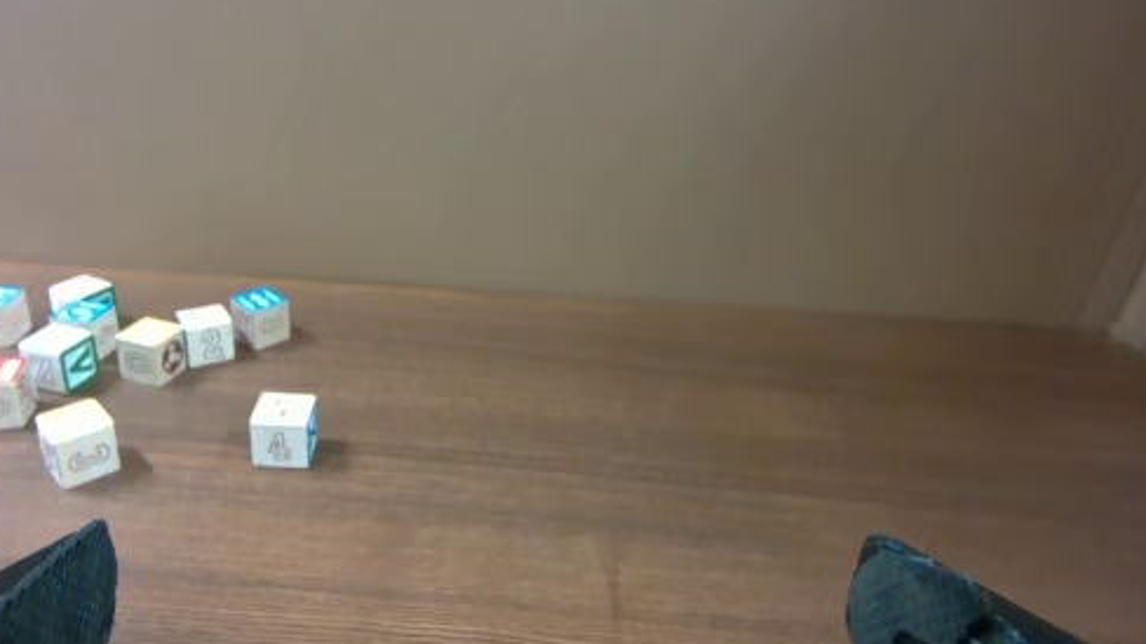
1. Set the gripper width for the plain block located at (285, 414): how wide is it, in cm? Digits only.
3.5
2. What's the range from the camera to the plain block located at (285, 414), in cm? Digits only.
40.5
